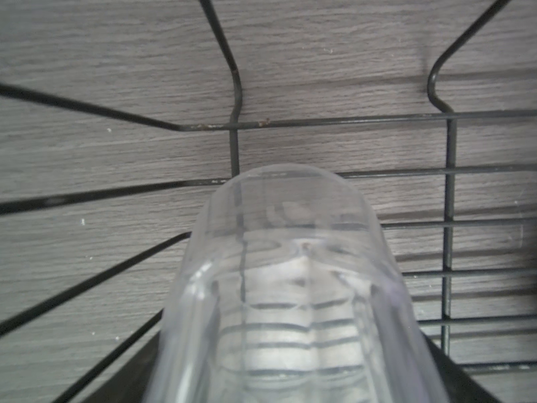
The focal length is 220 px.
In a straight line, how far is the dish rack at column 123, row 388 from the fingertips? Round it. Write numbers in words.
two inches

